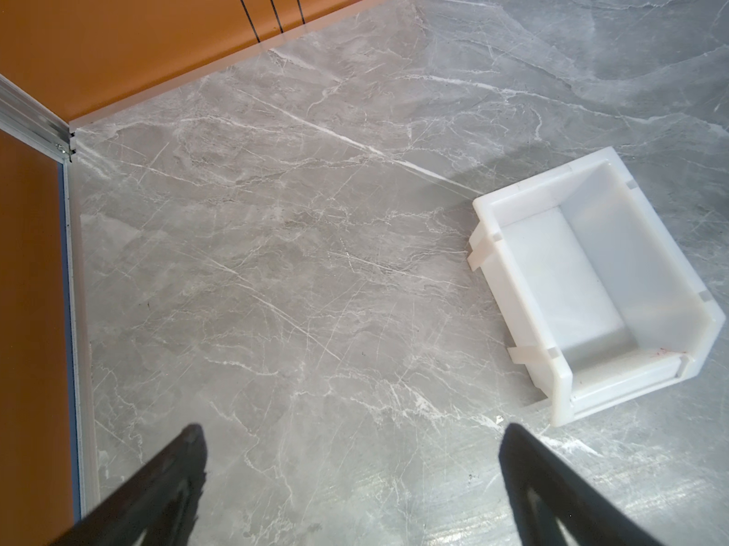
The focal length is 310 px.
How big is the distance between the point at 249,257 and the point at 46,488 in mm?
299

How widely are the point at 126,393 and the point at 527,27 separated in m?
0.62

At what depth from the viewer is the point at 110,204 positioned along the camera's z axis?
1.283ft

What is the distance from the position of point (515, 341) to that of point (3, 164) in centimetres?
63.1

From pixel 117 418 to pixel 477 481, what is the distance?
365mm

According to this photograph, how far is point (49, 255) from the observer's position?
38.6cm

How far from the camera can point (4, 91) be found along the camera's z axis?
38.1cm

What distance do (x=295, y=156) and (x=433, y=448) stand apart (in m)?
0.34

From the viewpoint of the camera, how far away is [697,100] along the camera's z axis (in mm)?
335

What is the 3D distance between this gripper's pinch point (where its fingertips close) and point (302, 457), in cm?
23.6

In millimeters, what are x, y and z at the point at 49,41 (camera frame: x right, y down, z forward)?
(-391, -270, 367)

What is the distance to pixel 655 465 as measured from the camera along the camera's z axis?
10.37 inches

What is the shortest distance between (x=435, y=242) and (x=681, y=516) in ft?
0.95

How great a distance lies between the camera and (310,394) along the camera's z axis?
0.31 meters

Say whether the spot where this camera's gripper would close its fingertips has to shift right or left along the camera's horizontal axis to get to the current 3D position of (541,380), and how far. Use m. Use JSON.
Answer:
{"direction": "right", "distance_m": 0.150}

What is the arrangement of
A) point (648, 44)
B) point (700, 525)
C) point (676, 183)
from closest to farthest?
point (700, 525)
point (676, 183)
point (648, 44)

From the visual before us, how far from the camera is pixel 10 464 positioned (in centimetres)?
29.1

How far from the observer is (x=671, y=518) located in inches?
9.98

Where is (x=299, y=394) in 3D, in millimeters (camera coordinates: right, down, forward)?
(-66, 114, 308)

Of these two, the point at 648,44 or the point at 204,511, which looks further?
the point at 648,44

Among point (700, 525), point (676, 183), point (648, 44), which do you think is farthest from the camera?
point (648, 44)

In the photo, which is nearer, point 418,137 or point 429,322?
point 429,322

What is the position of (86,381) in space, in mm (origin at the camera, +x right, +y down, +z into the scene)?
(-312, 114, 338)

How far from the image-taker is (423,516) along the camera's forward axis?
10.69 inches

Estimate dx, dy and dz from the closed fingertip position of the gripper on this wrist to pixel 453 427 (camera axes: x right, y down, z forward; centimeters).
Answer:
(8.3, 8.5, 19.1)

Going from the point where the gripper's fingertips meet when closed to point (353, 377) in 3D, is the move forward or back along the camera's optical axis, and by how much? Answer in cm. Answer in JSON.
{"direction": "forward", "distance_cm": 21.1}

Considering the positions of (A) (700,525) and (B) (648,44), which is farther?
(B) (648,44)
